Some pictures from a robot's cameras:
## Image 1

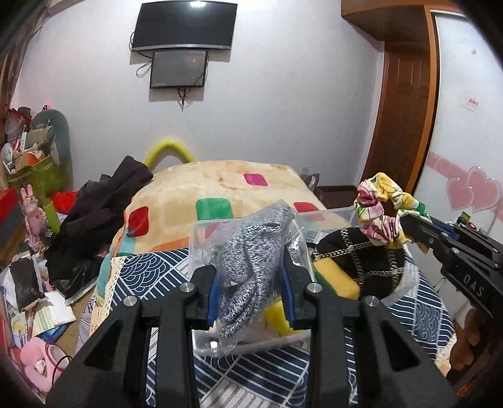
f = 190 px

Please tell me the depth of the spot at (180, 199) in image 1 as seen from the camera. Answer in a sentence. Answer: Measured from the camera, the spot at (180, 199) in image 1 is 21.2 inches away.
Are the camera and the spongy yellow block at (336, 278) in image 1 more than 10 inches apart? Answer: No.
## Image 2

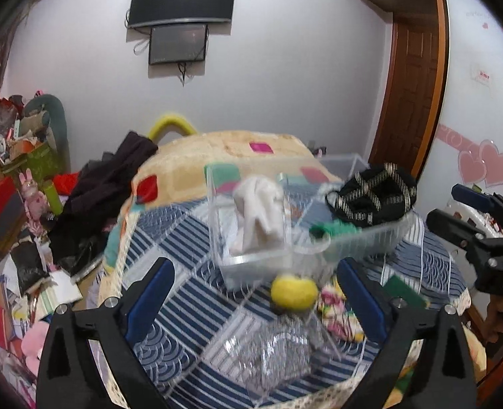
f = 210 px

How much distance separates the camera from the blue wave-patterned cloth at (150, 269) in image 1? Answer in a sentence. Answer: The scene depth at the blue wave-patterned cloth at (150, 269) in image 1 is 9.5 inches.
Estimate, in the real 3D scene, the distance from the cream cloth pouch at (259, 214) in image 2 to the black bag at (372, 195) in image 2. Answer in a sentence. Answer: The actual distance between the cream cloth pouch at (259, 214) in image 2 and the black bag at (372, 195) in image 2 is close to 6.6 inches.
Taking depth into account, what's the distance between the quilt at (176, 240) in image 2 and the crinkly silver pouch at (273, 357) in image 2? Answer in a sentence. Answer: The real-world distance between the quilt at (176, 240) in image 2 and the crinkly silver pouch at (273, 357) in image 2 is approximately 7.6 inches.
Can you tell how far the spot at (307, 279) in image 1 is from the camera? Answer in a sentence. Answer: The estimated depth of the spot at (307, 279) in image 1 from the camera is 3.4 inches.
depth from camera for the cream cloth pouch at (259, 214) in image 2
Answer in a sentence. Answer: The estimated depth of the cream cloth pouch at (259, 214) in image 2 from the camera is 8.0 inches.
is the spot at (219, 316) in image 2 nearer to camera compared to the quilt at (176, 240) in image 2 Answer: Yes.
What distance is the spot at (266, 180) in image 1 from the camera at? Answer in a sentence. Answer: The z-distance from the camera to the spot at (266, 180) in image 1 is 31.4 inches.
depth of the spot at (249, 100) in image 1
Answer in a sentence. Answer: The camera is separated from the spot at (249, 100) in image 1 by 54.1 inches.
